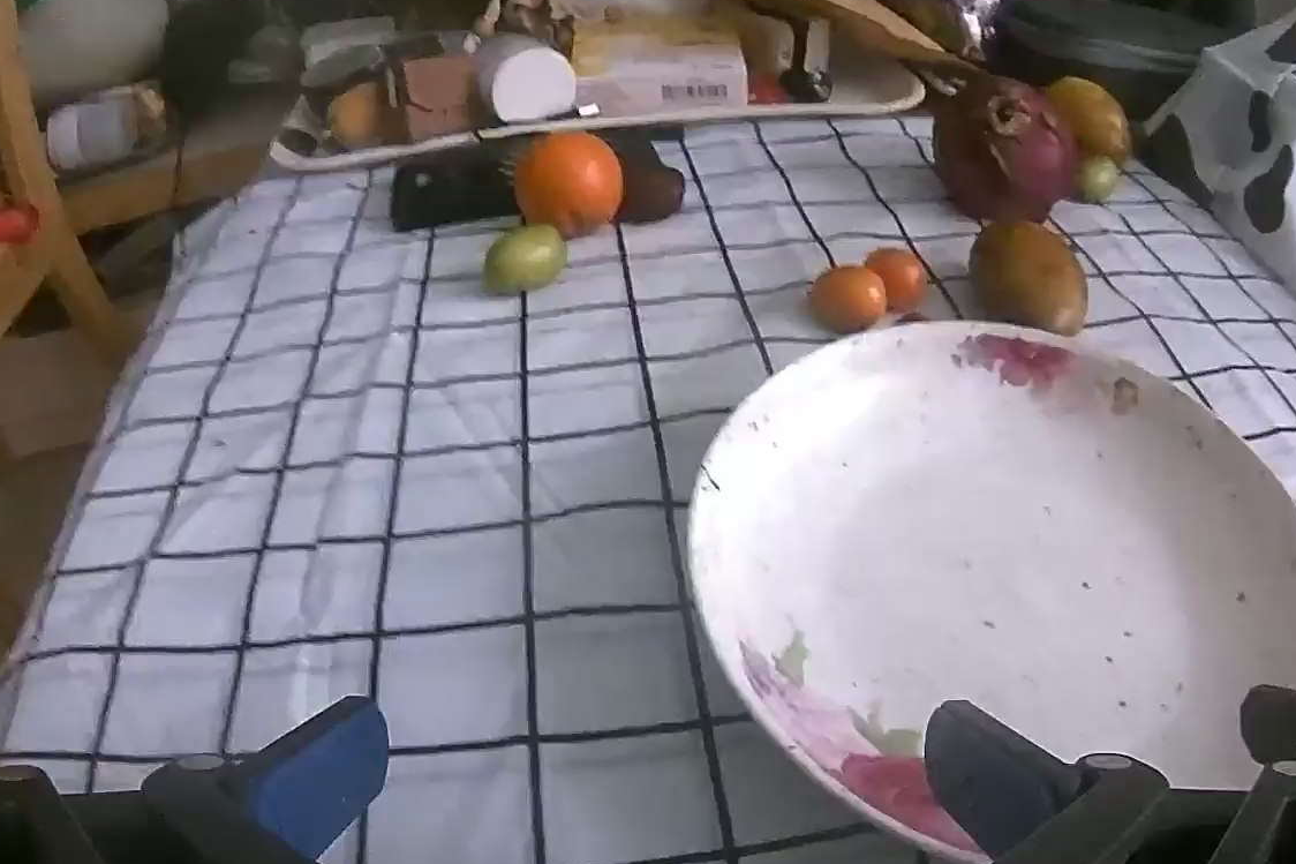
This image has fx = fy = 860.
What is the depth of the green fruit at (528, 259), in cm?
37.8
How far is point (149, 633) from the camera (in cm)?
24.7
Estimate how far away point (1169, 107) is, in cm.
44.8
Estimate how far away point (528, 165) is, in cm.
37.5
